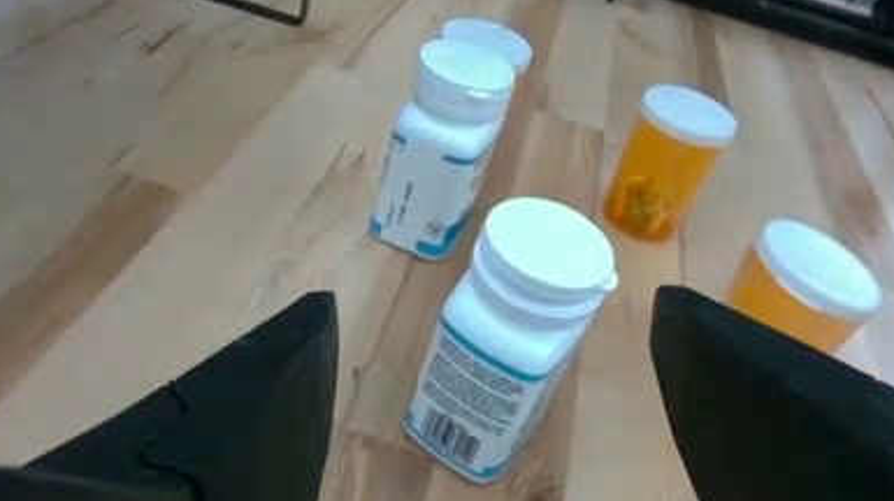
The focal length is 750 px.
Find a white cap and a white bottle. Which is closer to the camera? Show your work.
White cap: pixel (818, 270), depth ≈ 26.1 cm
White bottle: pixel (523, 302), depth ≈ 20.7 cm
Compare the depths: 20.7 < 26.1
Closer to the camera: white bottle
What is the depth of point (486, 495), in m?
0.24
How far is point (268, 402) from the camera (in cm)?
7.2
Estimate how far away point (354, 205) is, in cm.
34.5
